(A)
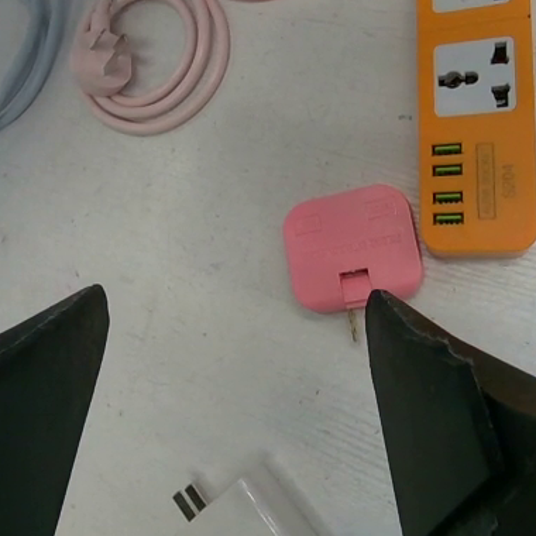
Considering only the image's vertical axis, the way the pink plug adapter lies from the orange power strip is down.
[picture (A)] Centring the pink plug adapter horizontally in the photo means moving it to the left.
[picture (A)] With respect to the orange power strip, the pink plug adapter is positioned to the left in the frame.
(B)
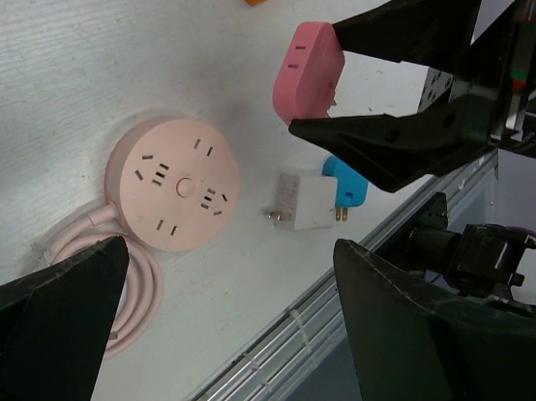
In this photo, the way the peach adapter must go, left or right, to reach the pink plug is right.
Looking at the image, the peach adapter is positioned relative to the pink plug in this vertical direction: down.
